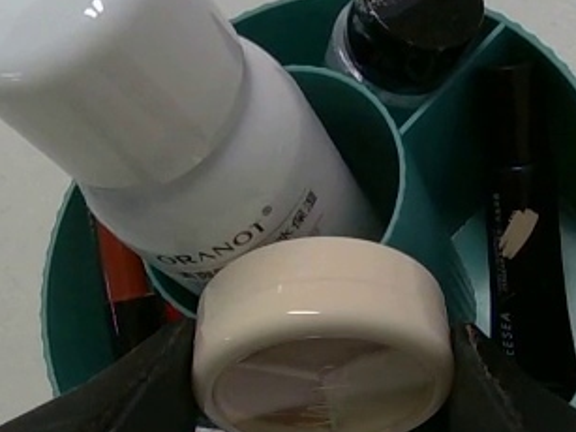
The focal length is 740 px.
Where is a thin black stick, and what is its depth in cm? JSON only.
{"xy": [516, 248], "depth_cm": 18.8}
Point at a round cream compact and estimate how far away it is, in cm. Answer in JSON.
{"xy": [323, 357], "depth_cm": 13.4}
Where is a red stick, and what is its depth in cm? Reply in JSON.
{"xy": [122, 290], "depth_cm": 19.5}
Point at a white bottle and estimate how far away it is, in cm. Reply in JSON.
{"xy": [132, 61], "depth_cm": 9.6}
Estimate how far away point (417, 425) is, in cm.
14.5
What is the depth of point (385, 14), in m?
0.166
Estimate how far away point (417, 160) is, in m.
0.188
